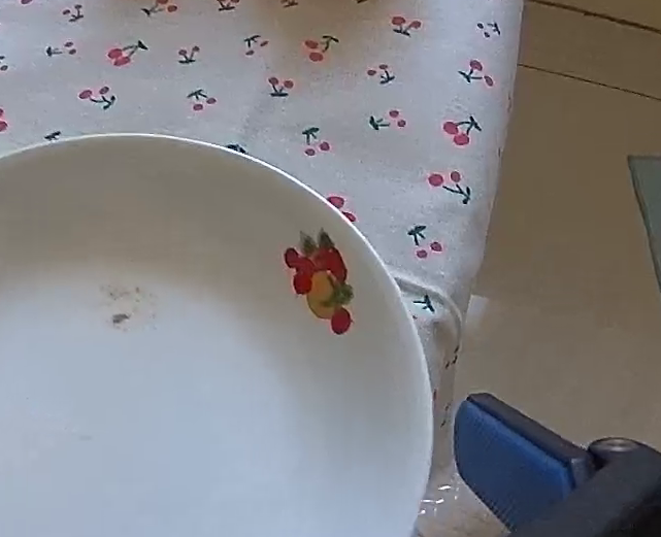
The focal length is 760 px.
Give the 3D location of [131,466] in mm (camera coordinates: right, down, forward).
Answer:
(-53, 54, 198)

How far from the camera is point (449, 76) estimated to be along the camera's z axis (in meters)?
0.32

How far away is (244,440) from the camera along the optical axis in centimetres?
20.2

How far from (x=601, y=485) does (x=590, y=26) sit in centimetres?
122.6

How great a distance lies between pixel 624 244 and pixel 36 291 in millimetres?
866

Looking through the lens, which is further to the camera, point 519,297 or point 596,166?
point 596,166

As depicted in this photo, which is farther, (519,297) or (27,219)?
(519,297)

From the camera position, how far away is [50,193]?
21.7 centimetres

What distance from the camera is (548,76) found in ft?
3.61

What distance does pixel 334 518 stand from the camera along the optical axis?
0.595ft

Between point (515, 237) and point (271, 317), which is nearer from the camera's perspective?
point (271, 317)

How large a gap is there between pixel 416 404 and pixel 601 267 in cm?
81.0

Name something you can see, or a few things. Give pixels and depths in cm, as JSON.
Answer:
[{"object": "top plate", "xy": [112, 365], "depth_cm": 21.2}]

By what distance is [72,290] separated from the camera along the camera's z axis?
0.22 meters

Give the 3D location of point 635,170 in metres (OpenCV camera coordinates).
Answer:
(0.429, -0.129, 1.005)

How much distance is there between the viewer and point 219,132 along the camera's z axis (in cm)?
29.8

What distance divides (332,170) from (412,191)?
0.03m

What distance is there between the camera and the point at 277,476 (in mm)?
196
